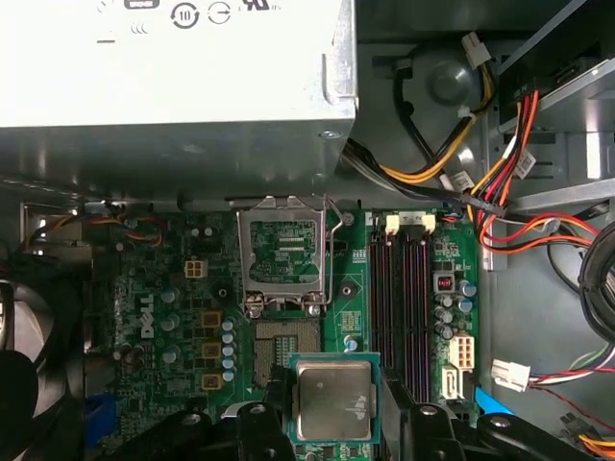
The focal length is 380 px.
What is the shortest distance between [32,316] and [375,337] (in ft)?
0.568

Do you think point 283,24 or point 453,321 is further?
point 453,321

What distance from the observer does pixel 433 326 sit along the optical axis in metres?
0.230

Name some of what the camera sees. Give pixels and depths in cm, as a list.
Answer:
- open socket (286,336): 22.9 cm
- cpu (334,398): 15.3 cm
- green motherboard (164,316): 22.9 cm
- big grey power-supply box (172,67): 9.0 cm

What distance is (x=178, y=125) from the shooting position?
9.3 cm

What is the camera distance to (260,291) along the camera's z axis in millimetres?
228

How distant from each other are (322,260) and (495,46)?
175 mm

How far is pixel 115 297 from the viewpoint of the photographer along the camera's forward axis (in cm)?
22.9

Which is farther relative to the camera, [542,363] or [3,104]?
[542,363]

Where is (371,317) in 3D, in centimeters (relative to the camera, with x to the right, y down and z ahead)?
(3.8, 4.8, 22.5)

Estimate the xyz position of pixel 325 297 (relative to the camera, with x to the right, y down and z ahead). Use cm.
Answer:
(1.0, 3.6, 22.3)

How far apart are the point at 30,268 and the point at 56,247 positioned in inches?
2.16

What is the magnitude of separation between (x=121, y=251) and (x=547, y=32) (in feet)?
0.841

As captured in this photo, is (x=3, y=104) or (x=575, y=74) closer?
(x=3, y=104)

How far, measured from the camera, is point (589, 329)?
244 mm

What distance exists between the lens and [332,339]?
23.1 centimetres

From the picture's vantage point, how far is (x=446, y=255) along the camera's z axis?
9.14 inches

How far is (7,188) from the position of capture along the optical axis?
171 millimetres
